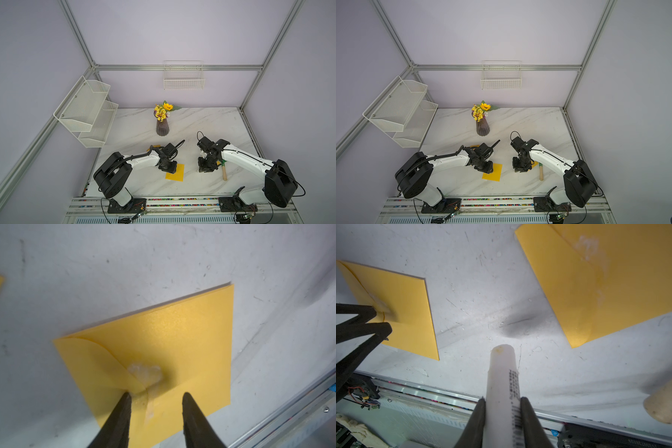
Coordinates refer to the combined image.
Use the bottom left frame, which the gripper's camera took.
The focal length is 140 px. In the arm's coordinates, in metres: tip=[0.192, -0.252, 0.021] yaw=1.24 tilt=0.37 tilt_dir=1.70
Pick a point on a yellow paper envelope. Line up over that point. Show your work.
Yellow paper envelope: at (177, 349)
Going straight down, the gripper lands at: (154, 391)
Error right in the picture: about 0.017 m
Error up in the picture: about 0.030 m
Picture right, in the arm's axes = (cos(yaw), sin(yaw)) = (cos(1.24), sin(1.24)) = (0.325, 0.946)
Picture up, in the arm's axes = (-sin(yaw), cos(yaw)) = (-0.946, 0.325)
Move = error right * picture right + error up * picture up = 0.017 * (0.325, 0.946) + 0.030 * (-0.946, 0.325) = (-0.023, 0.026) m
New position = tip + move = (0.192, -0.252) + (-0.023, 0.026) = (0.169, -0.226) m
Distance to move = sqrt((-0.023)^2 + 0.026^2) = 0.035 m
Lined up before the move (within 0.02 m)? 0.035 >= 0.02, so no
